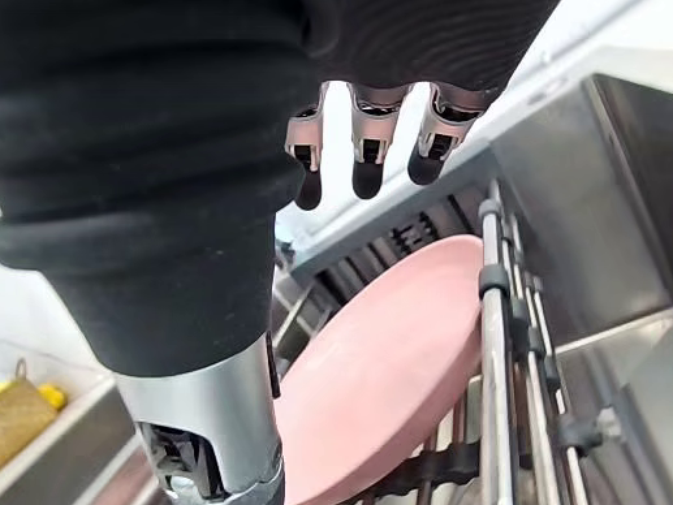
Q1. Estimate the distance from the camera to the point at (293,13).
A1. 5.1 cm

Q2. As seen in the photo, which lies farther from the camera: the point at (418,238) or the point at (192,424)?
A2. the point at (418,238)

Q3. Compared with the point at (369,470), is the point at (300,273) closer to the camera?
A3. no

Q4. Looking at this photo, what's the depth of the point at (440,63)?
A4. 7.9 cm

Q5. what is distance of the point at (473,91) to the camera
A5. 10.1 cm

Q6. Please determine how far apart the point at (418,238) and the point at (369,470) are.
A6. 25.1 cm

